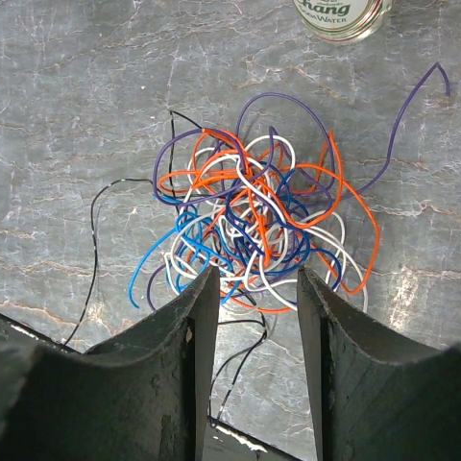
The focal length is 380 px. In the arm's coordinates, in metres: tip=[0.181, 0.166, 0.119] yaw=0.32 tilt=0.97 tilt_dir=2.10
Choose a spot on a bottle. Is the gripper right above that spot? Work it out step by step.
Bottle: at (339, 21)
Going straight down, the gripper lands at: (305, 266)
Offset right in the picture ≈ 0.030 m
Offset up in the picture ≈ 0.140 m
Picture right, in the arm's axes = (cos(yaw), sin(yaw)) = (cos(0.32), sin(0.32)) = (0.949, 0.315)
Picture up, in the arm's axes = (-sin(yaw), cos(yaw)) = (-0.315, 0.949)
Move = offset right × picture right + offset up × picture up = 0.030 × (0.949, 0.315) + 0.140 × (-0.315, 0.949) = (-0.016, 0.142) m
New position = tip + move = (0.181, 0.166) + (-0.016, 0.142) = (0.165, 0.308) m
Distance to move = √((-0.016)² + 0.142²) = 0.143 m
Lined up (within 0.02 m)? 0.143 ≥ 0.02, so no
